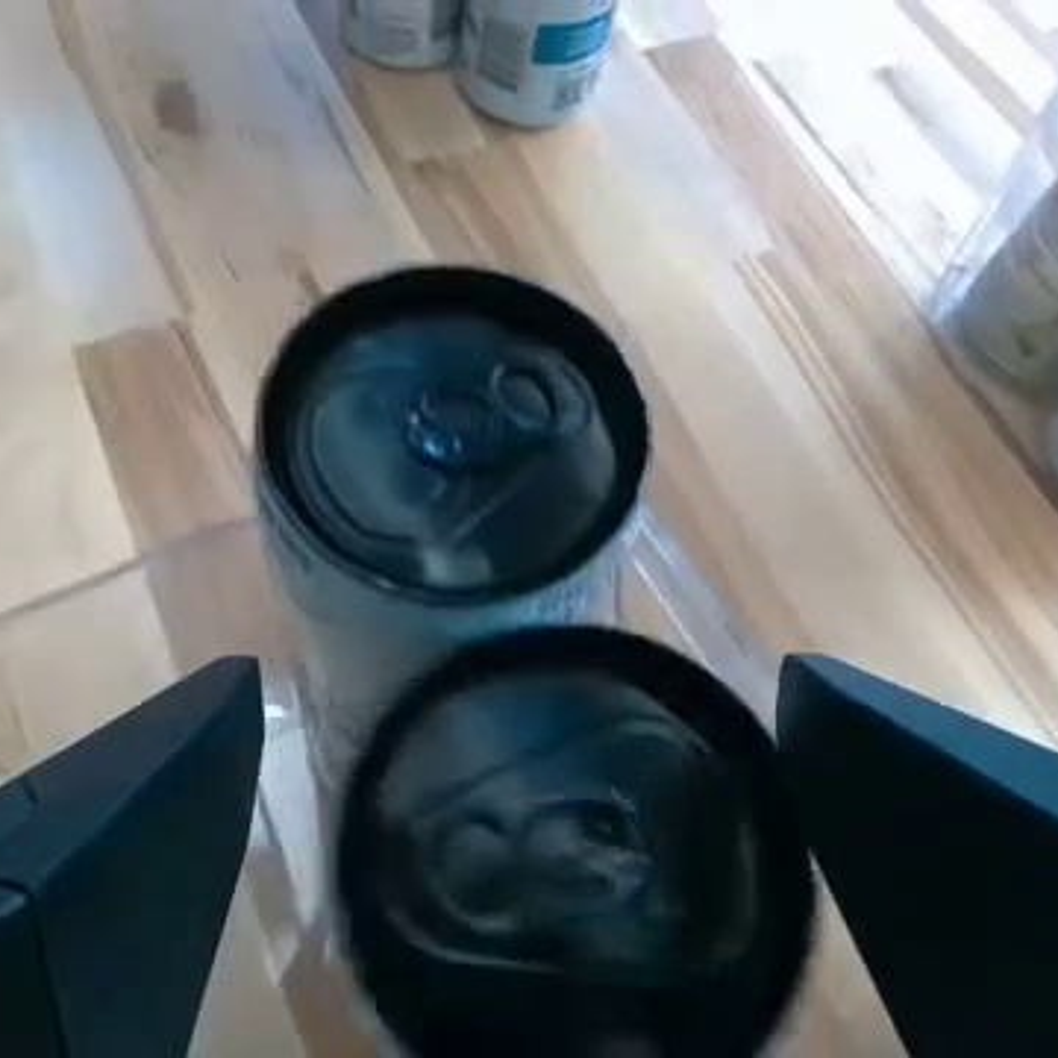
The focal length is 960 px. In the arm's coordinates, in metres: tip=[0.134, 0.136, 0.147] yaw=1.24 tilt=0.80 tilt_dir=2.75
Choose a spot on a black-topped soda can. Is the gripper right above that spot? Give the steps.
Black-topped soda can: at (454, 445)
Spot straight below the gripper: (534, 690)
Gap right in the picture ≈ -0.009 m
Gap up in the picture ≈ 0.034 m
Picture right, in the arm's axes = (cos(yaw), sin(yaw)) = (cos(1.24), sin(1.24)) = (0.325, 0.946)
Picture up, in the arm's axes = (-sin(yaw), cos(yaw)) = (-0.946, 0.325)
Move = gap right * picture right + gap up * picture up = -0.009 * (0.325, 0.946) + 0.034 * (-0.946, 0.325) = (-0.035, 0.003) m
Goal = tip + move = (0.134, 0.136) + (-0.035, 0.003) = (0.099, 0.139) m
Length of the move = sqrt((-0.035)^2 + 0.003^2) = 0.035 m
Lined up (within 0.02 m)? 0.035 >= 0.02, so no
